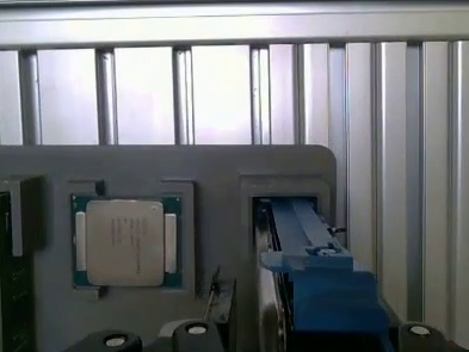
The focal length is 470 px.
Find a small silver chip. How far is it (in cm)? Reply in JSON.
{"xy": [124, 227], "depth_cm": 22.2}
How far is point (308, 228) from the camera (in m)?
0.151
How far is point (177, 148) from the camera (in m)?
0.234
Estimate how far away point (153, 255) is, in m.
0.224
